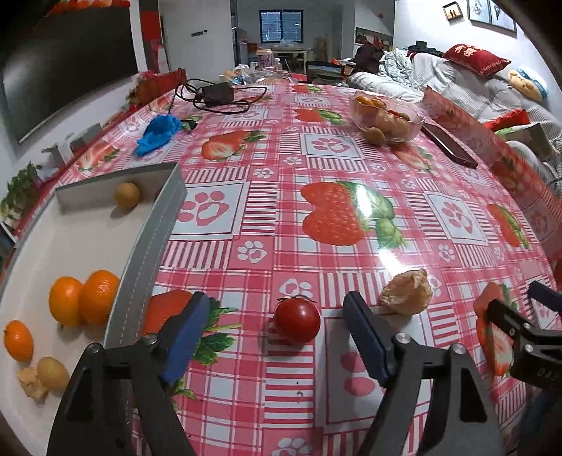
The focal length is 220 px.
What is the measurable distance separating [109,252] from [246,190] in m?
0.135

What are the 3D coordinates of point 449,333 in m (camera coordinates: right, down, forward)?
(0.115, 0.062, 0.097)

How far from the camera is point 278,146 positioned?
0.243m

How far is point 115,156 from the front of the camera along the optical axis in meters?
0.272

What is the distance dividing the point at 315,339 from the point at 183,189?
0.533 ft

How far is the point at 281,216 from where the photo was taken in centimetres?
16.6

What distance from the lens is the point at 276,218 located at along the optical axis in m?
0.166

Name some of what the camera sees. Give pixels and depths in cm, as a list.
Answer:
- crumpled brown wrapper [406,293]: 9.9 cm
- grey tray [148,246]: 12.1 cm
- red tomato [297,318]: 9.6 cm
- bench [316,140]: 25.6 cm

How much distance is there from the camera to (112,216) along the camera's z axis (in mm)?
172

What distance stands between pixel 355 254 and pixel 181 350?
0.122 meters

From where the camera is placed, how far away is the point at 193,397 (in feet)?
0.279

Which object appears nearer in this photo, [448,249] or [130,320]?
[130,320]

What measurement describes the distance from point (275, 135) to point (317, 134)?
58 mm

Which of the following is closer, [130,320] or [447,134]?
[130,320]

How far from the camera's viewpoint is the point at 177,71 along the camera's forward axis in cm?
185.9

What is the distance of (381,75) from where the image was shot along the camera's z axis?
5.720 ft

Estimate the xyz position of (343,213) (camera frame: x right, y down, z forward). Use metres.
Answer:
(0.055, -0.021, 0.168)
